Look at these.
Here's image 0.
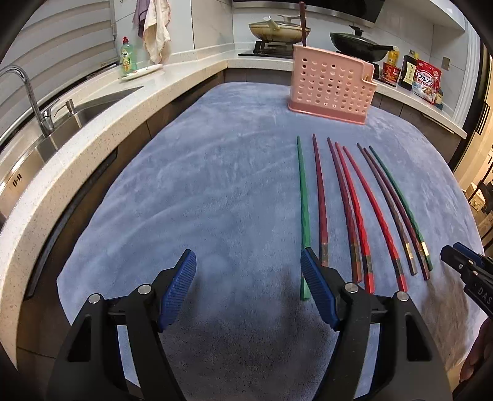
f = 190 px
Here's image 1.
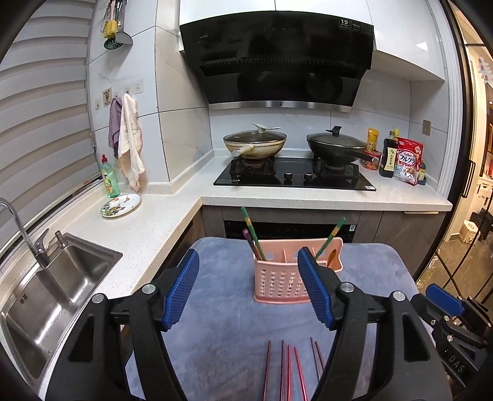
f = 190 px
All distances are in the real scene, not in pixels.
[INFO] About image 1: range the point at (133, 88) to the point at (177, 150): 14.5in
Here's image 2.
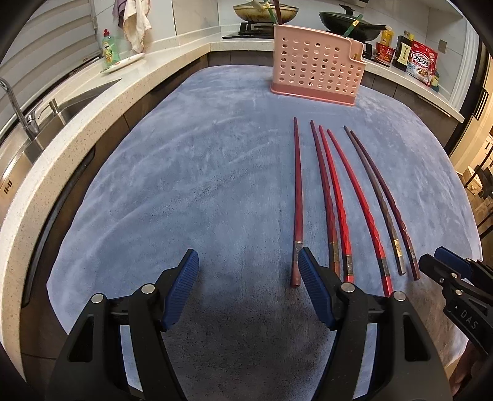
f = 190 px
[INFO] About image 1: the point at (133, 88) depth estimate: 23.0in
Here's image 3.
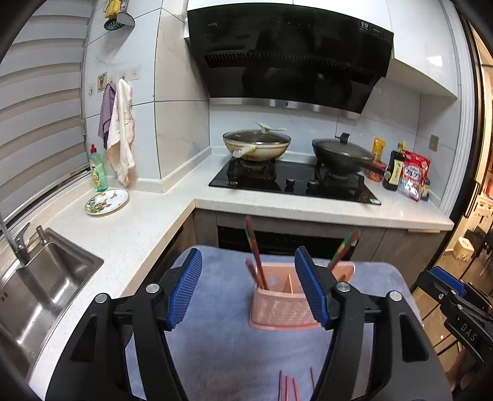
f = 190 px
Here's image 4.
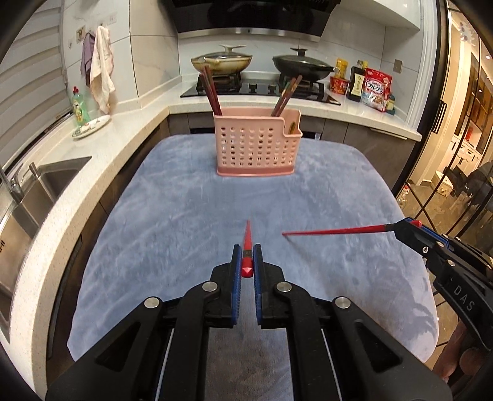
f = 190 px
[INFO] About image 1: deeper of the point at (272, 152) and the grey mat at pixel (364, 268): the point at (272, 152)
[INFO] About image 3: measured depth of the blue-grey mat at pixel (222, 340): 11.8in
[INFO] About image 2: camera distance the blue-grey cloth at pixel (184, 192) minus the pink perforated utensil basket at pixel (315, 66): -2.9in
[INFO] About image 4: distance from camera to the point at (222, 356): 7.3in
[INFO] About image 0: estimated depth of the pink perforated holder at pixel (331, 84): 11.7in
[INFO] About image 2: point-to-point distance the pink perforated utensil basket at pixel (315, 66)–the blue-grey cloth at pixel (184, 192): 12.3in
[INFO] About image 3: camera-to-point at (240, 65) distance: 30.3in
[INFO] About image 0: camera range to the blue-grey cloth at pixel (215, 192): 8.4in
